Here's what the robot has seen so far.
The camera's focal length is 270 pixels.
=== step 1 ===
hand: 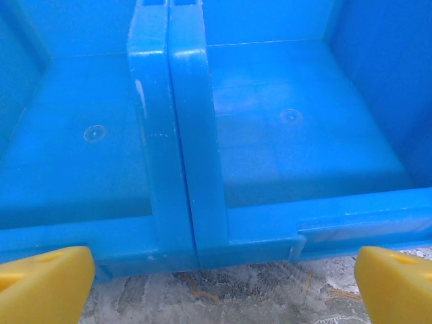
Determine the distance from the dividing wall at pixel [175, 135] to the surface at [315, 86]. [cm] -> 18.8
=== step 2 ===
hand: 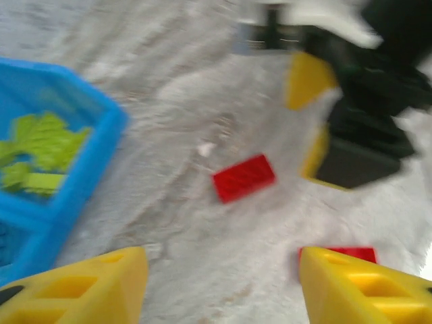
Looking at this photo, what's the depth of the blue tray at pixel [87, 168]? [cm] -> 30.2
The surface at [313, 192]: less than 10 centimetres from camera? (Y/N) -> N
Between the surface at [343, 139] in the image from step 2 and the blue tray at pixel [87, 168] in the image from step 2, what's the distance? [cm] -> 26.8
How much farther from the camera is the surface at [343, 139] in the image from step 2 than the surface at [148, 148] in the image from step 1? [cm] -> 7.4
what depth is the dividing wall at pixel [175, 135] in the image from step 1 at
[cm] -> 7.9
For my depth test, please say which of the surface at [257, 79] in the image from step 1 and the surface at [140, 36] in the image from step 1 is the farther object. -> surface at [257, 79] in the image from step 1
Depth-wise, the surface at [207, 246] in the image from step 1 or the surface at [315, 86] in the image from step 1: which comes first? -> surface at [207, 246] in the image from step 1
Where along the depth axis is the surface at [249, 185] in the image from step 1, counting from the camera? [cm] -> 17.3
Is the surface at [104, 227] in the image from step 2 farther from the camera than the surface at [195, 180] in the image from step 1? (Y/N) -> Y
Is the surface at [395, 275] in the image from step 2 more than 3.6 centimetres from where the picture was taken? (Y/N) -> Y
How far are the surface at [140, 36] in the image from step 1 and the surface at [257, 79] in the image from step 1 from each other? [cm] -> 17.7
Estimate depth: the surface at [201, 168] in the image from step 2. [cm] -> 32.2
